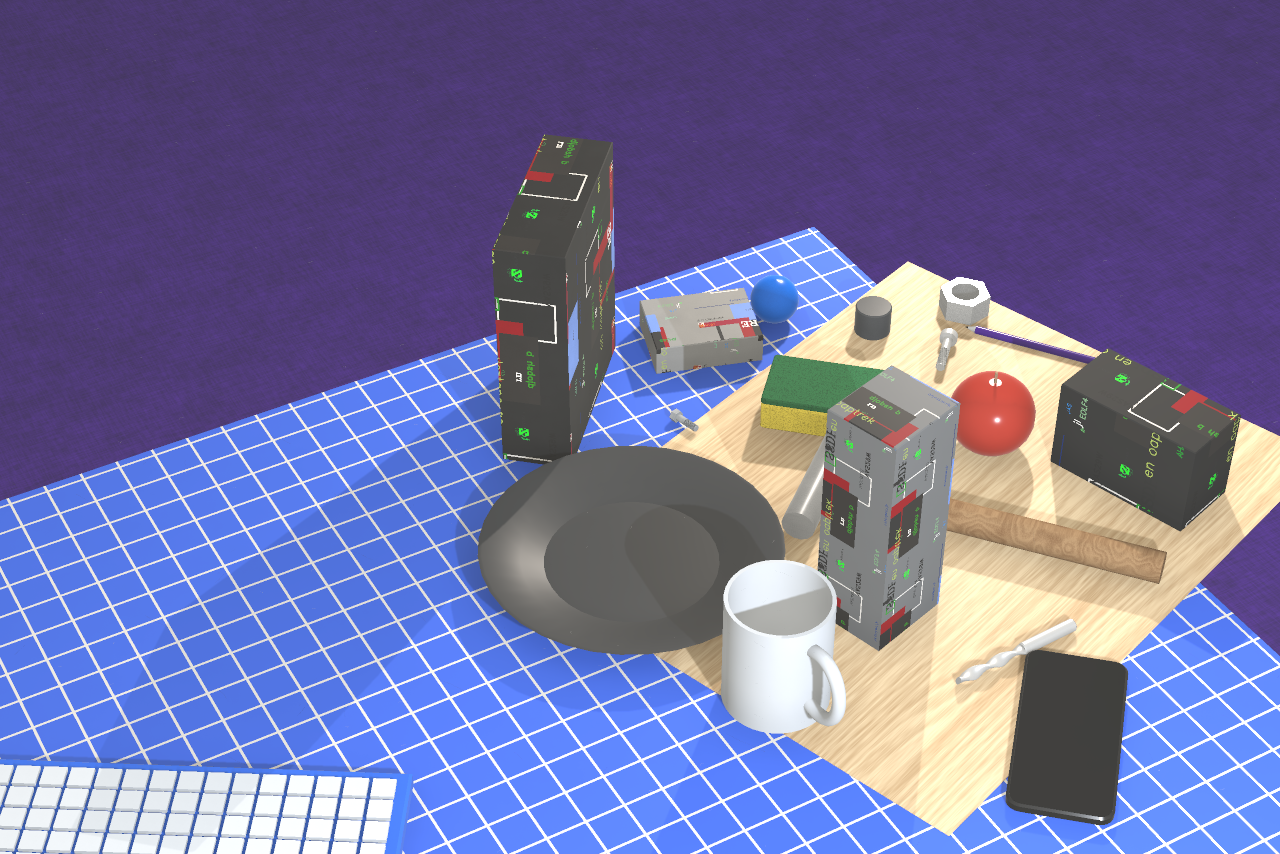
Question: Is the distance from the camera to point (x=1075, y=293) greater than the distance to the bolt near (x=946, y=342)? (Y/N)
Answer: Y.

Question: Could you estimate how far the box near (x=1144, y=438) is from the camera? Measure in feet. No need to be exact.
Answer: 6ft.

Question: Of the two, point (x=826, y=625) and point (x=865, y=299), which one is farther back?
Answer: Point (x=865, y=299).

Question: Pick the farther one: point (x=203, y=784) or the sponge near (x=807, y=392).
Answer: The sponge near (x=807, y=392).

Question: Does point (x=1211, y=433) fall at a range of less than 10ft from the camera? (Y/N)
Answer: Y.

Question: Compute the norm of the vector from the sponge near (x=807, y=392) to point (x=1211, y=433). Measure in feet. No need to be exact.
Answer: 1ft.

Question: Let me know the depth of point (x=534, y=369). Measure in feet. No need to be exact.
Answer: 6ft.

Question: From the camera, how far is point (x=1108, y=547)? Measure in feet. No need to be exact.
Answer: 6ft.

